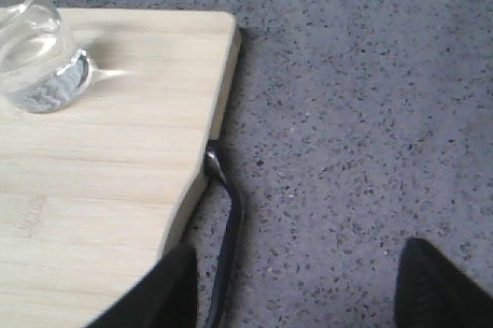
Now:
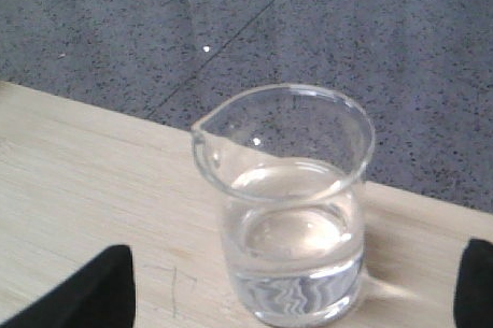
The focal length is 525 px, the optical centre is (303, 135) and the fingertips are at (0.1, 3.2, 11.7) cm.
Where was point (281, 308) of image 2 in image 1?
[39, 99]
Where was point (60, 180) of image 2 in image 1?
out of view
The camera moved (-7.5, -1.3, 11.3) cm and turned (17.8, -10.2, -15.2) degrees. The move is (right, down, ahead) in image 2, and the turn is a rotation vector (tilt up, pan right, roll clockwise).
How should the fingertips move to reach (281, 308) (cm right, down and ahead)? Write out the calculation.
Match in image 1: (39, 99)
Lens distortion: small
With the camera's turn undone = (39, 99) rotated by (-17.8, 10.2, 15.2) degrees = (142, 207)
Parallax in x = 142 - 281 = -139 px
Pixels from centre = 142 - 303 = -161 px
Depth = (focal length * move right - pixels from centre * move ahead) / parallax = (525 * (-7.5) - (-161) * 11.3) / (-139) = (-3937.5 - (-1819.3)) / (-139) = -2118.2 / (-139) = 15.2 cm
Right of the camera = (x - centre x) * depth / focal length = (281 - 303) * 15.2 / 525 = -0.6 cm
Down from the camera = (y - centre y) * depth / focal length = (308 - 135) * 15.2 / 525 = 5.0 cm
Offset = (right, down, depth) - fingertips = (-0.6, 5.0, 15.2) - (0.1, 3.2, 11.7) = (-0.7, 1.8, 3.5) cm
If I closed now, would that point be between the fingertips? no
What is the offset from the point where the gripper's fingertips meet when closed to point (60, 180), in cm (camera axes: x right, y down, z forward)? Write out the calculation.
Match in image 1: out of view, so can't triangulate
Estimated depth ~ 21.7 cm
Right of the camera ~ -9.9 cm
Down from the camera ~ 1.8 cm
Offset = (right, down, depth) - fingertips = (-9.9, 1.8, 21.7) - (0.1, 3.2, 11.7) = (-10.0, -1.4, 10.0) cm
If I closed now, would that point be between the fingertips? no
